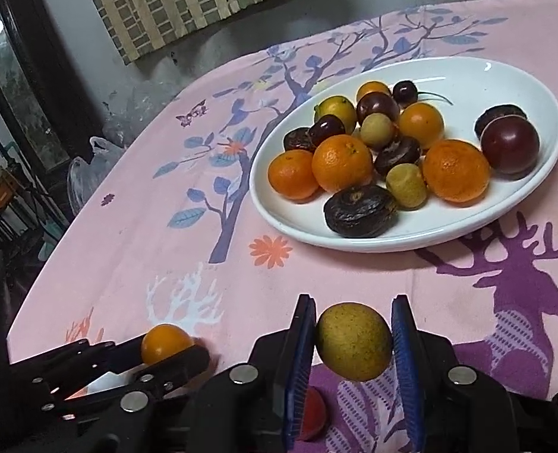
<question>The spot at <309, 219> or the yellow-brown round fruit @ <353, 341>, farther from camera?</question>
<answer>the spot at <309, 219></answer>
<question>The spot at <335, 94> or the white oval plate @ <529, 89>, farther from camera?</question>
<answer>the spot at <335, 94></answer>
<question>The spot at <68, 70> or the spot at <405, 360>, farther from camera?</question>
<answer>the spot at <68, 70></answer>
